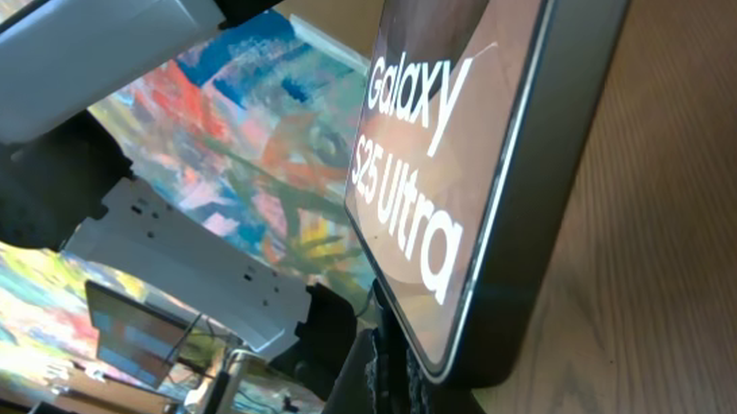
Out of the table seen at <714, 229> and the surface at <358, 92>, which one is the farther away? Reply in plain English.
The more distant is the surface at <358, 92>.

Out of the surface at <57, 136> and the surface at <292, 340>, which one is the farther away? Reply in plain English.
The more distant is the surface at <292, 340>.

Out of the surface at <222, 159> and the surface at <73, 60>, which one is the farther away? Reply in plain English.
The more distant is the surface at <222, 159>.

